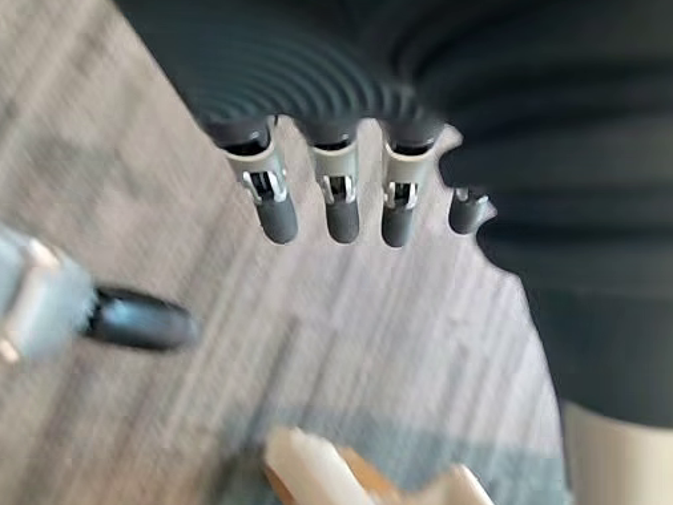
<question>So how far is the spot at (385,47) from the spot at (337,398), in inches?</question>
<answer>26.5 in</answer>
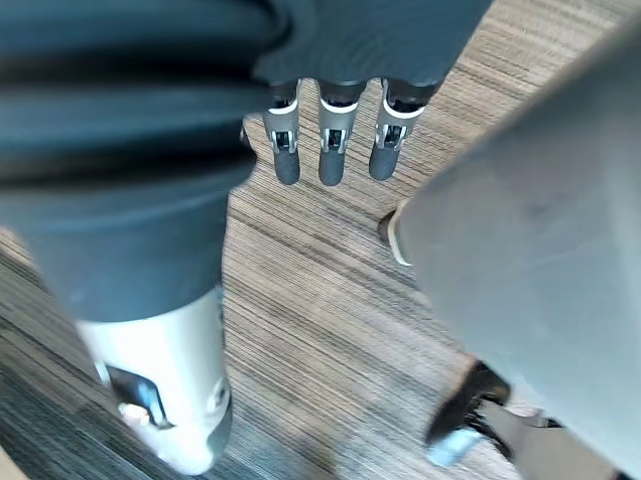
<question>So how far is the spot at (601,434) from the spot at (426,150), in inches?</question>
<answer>19.1 in</answer>
